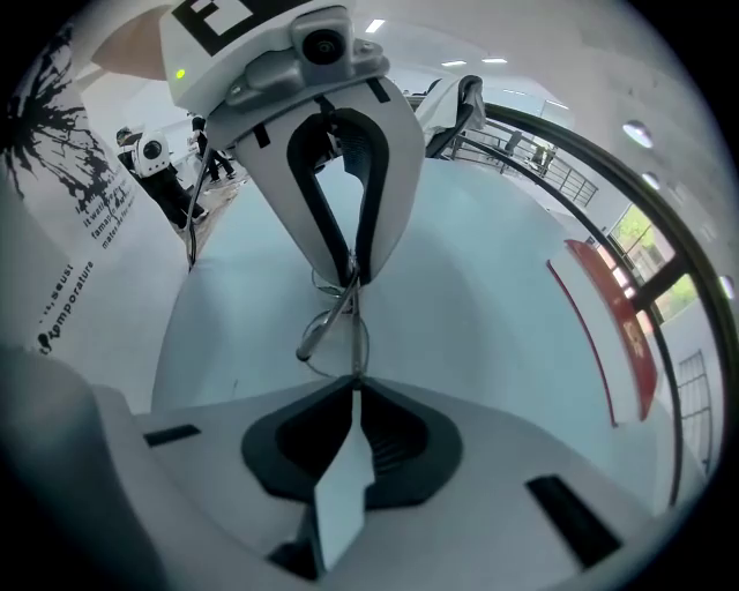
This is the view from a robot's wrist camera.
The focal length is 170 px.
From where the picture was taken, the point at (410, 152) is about 7.8 centimetres away.
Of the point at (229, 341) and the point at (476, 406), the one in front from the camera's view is the point at (476, 406).
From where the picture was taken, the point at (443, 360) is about 13.7 centimetres away.
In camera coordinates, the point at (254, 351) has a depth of 13.8 centimetres.
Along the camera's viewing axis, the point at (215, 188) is 193.8 centimetres out.
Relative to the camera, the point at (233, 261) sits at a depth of 19.8 centimetres.
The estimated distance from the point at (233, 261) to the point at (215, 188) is 312.0 centimetres.
